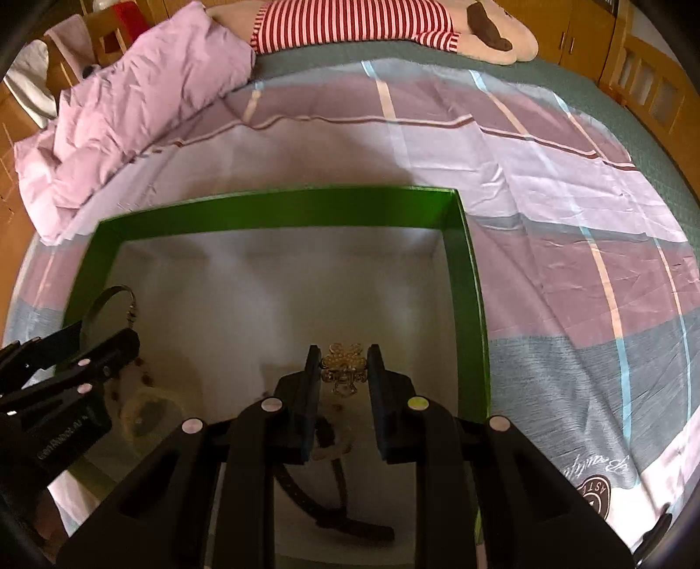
**Guess how far the point at <218, 348> is from the lens.
A: 11 centimeters
B: 7 centimeters
C: 18 centimeters**
C: 18 centimeters

**Guess how far the point at <503, 303> is from the lens.
A: 28 centimeters
B: 44 centimeters
C: 17 centimeters
D: 11 centimeters**
C: 17 centimeters

**Guess how far the point at <231, 224> is from the lens.
A: 16 centimeters
B: 8 centimeters
C: 2 centimeters
D: 4 centimeters**
A: 16 centimeters

**Guess how far the point at <139, 214> is from the lens.
A: 25 centimeters
B: 15 centimeters**
B: 15 centimeters

**Guess how far the point at <251, 107> is from the lens.
A: 16 centimeters
B: 33 centimeters
C: 23 centimeters**
B: 33 centimeters

**Guess how far the point at <185, 171> is from the lens.
A: 28 centimeters
B: 44 centimeters**
A: 28 centimeters

**What's the camera depth reading for the point at <409, 130>?
A: 14 centimeters
B: 27 centimeters
C: 111 centimeters
D: 55 centimeters**
B: 27 centimeters

**I need the actual distance from the point at <185, 171> to the point at <251, 107>, not the on-screen one.
A: 16 centimeters
B: 2 centimeters
C: 8 centimeters
D: 4 centimeters**
A: 16 centimeters

